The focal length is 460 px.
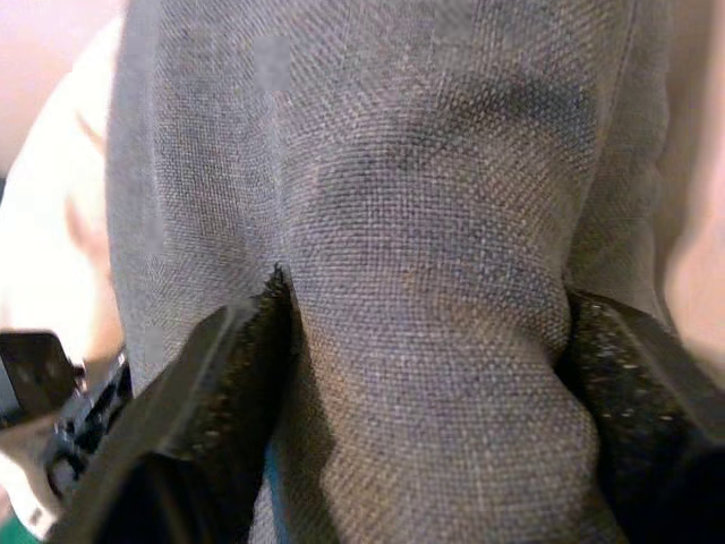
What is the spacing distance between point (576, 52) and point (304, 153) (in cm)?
4.8

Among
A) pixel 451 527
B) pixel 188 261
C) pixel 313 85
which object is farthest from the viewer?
pixel 188 261

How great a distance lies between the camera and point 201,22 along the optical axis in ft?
0.353

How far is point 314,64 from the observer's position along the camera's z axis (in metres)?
0.082

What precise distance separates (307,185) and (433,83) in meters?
0.027

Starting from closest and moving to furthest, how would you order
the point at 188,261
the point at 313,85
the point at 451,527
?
the point at 451,527 < the point at 313,85 < the point at 188,261

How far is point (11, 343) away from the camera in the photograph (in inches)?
7.32

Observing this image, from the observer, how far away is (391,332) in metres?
0.072

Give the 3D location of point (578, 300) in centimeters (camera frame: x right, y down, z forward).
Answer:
(3.7, 0.6, 7.9)

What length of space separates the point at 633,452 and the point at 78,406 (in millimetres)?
185

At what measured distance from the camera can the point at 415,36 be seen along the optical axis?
0.240 ft

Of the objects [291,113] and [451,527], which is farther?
[291,113]

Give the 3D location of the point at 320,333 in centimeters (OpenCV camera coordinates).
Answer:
(-0.8, 1.2, 8.0)

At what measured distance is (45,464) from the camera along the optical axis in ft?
0.555

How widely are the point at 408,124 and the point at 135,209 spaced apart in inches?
3.66

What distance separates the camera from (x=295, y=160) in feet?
0.274

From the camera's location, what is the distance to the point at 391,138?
2.84 inches

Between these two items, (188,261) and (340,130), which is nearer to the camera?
(340,130)

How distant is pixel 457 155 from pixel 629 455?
0.050m

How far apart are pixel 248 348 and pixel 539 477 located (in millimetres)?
48

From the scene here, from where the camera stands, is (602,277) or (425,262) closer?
(425,262)

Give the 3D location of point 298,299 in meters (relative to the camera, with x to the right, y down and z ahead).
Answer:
(-0.012, 0.006, 0.085)

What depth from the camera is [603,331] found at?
7.3 cm
